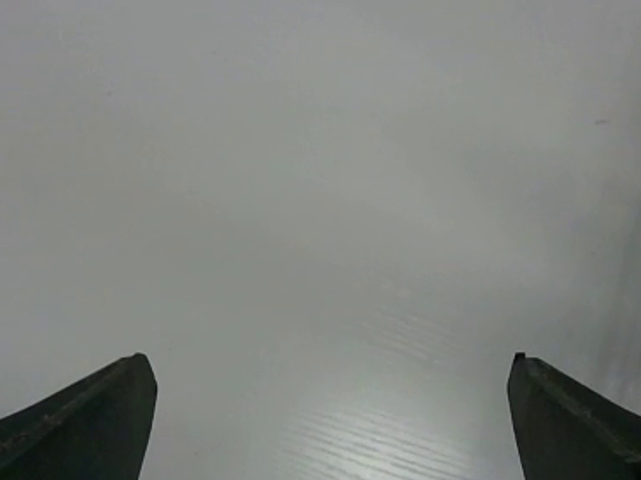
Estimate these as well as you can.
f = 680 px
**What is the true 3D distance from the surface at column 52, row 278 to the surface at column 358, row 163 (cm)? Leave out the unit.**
18.2

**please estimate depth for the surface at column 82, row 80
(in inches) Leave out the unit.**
15.6

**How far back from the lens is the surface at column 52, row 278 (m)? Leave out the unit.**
0.358

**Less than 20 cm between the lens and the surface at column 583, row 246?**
no

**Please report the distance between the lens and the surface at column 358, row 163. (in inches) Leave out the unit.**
16.1

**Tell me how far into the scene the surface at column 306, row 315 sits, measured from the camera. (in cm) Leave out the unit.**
37.4

